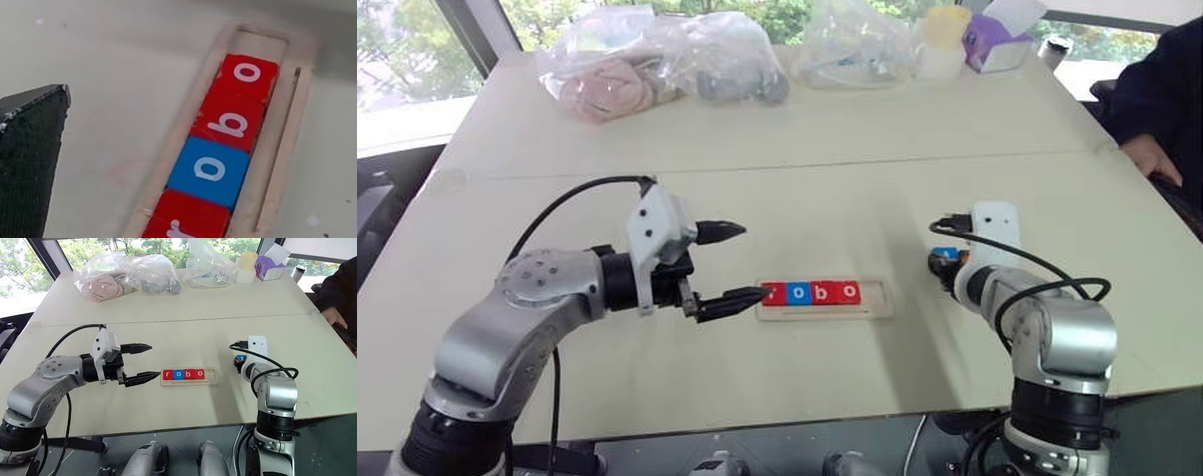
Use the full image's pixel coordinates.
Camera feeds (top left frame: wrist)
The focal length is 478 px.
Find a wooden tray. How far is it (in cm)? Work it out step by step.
Pixel: (279, 174)
Edges: (167, 137), (285, 182)
Size in the image = √((285 − 167)² + (182 − 137)²) = 126 px
Real size ≈ 5.9 cm
Depth = focal length × real size / size in the image = 478 × 5.9 / 126 = 22.4 cm
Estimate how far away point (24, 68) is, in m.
0.262
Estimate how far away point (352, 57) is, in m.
0.281
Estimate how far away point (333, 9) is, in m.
0.315
